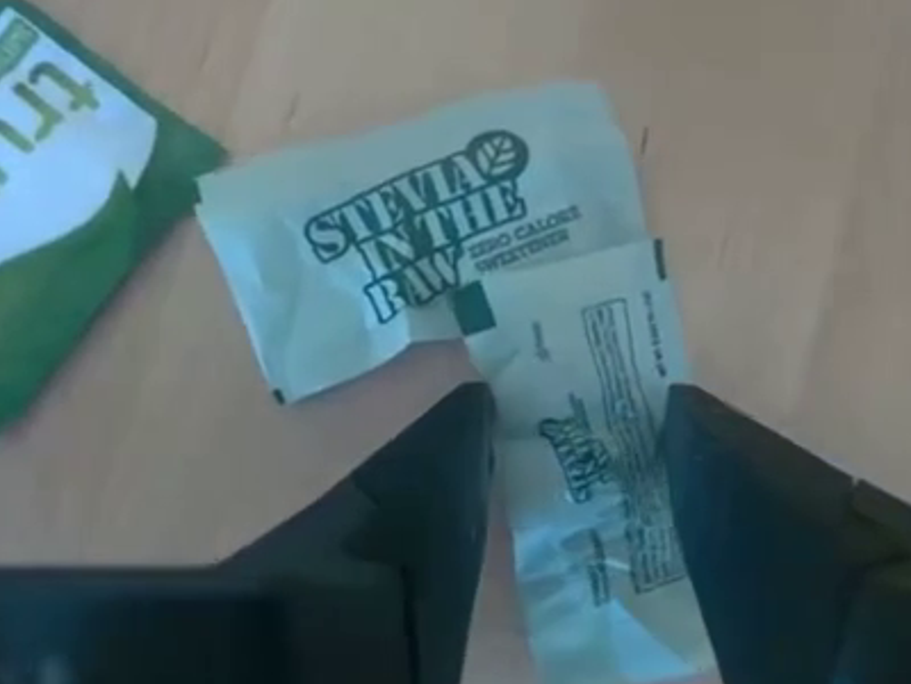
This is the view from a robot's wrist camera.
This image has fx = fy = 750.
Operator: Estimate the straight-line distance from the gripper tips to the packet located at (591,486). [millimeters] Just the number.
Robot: 7
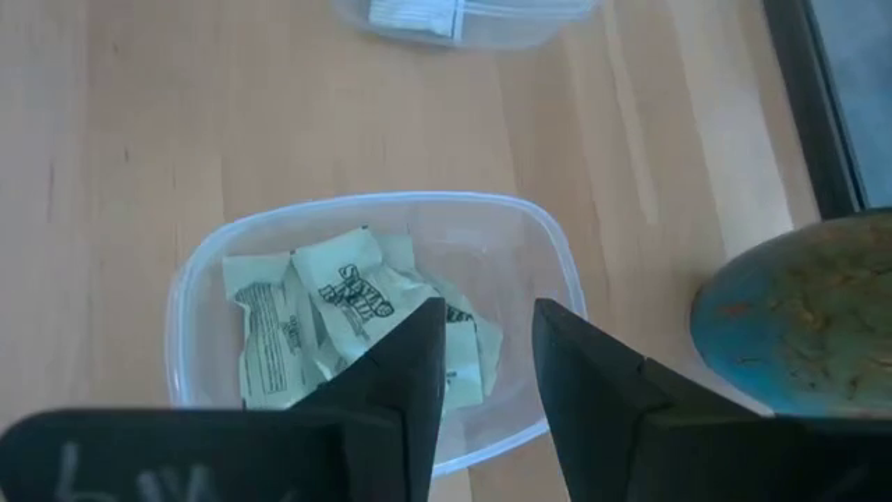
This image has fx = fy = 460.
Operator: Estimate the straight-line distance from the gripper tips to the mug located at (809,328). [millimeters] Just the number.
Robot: 156
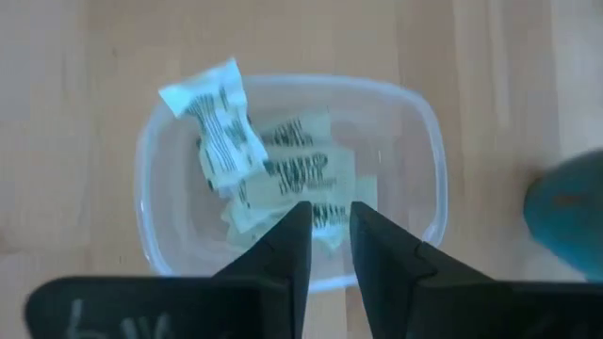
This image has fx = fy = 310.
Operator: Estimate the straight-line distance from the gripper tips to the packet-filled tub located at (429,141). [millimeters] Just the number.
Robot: 134
